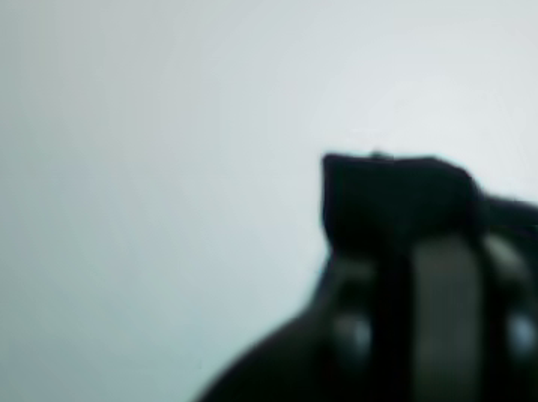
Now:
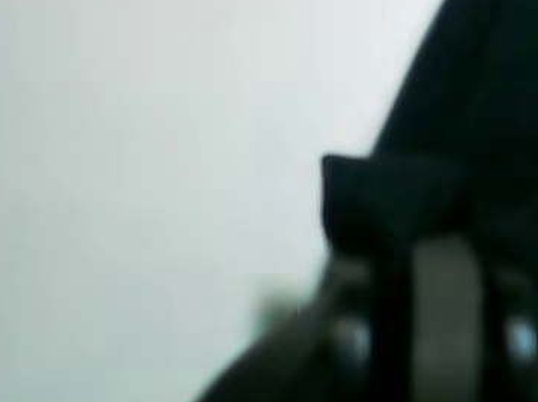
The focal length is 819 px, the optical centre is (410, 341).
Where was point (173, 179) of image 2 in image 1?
out of view
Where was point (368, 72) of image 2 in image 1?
[160, 382]
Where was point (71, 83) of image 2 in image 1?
out of view
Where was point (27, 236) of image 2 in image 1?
out of view
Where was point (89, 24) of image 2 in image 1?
out of view
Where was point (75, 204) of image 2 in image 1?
out of view
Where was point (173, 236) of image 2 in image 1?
out of view
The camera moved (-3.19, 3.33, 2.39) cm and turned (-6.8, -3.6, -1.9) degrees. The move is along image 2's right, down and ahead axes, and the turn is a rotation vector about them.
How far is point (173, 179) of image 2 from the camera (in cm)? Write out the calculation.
Same point in image 1: out of view, so can't triangulate
Depth: about 13.6 cm
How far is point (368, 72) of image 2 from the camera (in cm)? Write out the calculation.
Same point in image 1: (160, 382)
Lens distortion: small
With the camera's turn undone = (160, 382) rotated by (6.8, 3.6, 1.9) degrees = (215, 277)
Disparity in y = 277 - 72 = 205 px
Pixels from centre = 277 - 341 = -64 px
Depth = (focal length * move down - pixels from centre * move ahead) / disparity = (819 * 3.33 - (-64) * 2.39) / 205 = (2727.27 - (-152.96)) / 205 = 2880.23 / 205 = 14.0 cm
